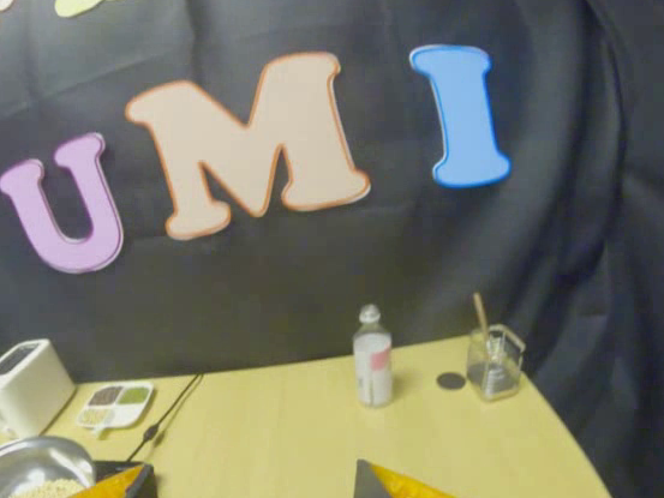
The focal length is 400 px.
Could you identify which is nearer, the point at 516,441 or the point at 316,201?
the point at 516,441

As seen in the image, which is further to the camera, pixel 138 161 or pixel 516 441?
pixel 138 161

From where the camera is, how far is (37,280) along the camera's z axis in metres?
0.649

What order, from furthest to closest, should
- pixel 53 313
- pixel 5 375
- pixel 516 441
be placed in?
pixel 53 313 > pixel 5 375 > pixel 516 441

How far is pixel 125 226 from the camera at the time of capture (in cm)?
64.1

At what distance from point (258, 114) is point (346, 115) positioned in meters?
0.145

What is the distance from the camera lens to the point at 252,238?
2.214ft

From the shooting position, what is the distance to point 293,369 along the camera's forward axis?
75.6 cm

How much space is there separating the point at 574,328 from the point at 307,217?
723 mm

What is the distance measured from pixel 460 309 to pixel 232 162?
54.2 cm

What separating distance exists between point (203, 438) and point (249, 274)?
0.349 metres

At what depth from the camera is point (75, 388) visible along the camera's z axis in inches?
28.45

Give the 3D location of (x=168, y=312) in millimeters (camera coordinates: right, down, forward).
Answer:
(-323, 139, 702)

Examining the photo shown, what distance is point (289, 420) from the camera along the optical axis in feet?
1.918

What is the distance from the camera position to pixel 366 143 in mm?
641

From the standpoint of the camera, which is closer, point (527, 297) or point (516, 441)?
point (516, 441)

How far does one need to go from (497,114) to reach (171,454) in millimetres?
899

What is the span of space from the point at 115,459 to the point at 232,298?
0.410 meters

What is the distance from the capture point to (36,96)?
0.528 m

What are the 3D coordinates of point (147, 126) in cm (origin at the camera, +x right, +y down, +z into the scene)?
(-30.6, -25.9, 59.1)

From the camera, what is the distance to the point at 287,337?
0.745m

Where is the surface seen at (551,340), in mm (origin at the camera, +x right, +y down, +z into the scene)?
(568, 223, 834)

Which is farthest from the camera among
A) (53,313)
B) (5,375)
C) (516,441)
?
(53,313)
